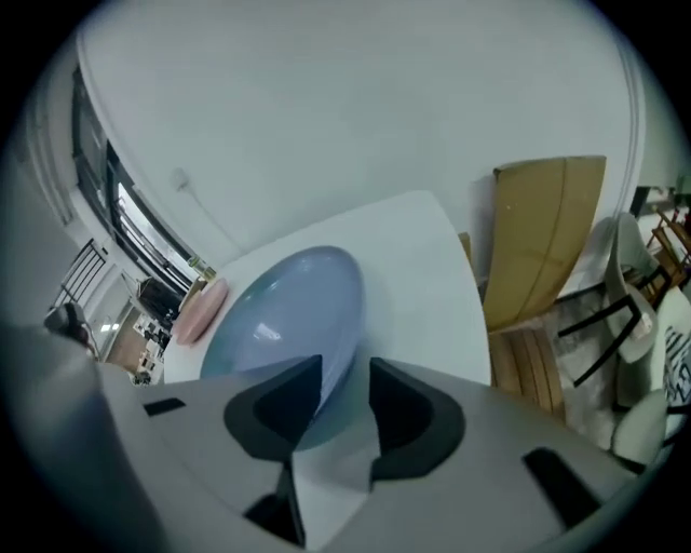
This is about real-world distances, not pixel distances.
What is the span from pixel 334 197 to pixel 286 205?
0.184 meters

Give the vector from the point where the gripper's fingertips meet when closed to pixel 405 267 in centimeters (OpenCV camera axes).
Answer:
(7.7, -6.4, 8.0)

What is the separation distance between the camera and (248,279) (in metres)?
0.413

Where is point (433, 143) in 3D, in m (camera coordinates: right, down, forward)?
(0.231, -0.355, 0.329)

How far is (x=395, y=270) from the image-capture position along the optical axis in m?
0.191

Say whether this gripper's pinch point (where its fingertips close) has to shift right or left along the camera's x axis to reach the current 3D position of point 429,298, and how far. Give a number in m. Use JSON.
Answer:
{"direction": "right", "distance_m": 0.087}

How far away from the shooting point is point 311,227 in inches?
17.66

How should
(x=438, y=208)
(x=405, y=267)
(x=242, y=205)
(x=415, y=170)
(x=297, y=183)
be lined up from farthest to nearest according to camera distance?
1. (x=242, y=205)
2. (x=297, y=183)
3. (x=415, y=170)
4. (x=438, y=208)
5. (x=405, y=267)

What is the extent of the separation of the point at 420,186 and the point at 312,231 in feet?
1.130

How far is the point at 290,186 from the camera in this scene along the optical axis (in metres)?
0.489

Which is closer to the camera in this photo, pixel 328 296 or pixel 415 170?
pixel 328 296

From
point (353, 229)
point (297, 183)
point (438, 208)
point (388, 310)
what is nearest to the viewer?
point (388, 310)

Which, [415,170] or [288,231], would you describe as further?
[288,231]

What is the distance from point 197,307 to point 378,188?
72.7cm

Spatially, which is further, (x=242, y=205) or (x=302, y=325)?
(x=242, y=205)

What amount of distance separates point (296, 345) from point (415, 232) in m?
0.213

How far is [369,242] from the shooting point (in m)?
0.257

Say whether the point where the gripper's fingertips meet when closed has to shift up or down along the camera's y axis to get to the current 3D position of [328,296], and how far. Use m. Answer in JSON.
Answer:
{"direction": "up", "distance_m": 0.031}

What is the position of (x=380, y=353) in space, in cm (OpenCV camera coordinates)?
(3.0, 6.8, 13.3)

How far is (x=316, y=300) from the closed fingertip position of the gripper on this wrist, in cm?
8.2

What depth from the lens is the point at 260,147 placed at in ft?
1.303

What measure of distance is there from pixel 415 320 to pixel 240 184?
0.697 m

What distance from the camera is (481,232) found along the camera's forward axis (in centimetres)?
46.0

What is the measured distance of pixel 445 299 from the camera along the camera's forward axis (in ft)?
0.452

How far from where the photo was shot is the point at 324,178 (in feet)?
1.504

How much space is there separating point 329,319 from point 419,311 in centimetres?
8.6

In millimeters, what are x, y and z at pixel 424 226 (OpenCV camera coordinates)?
(116, -74, 221)
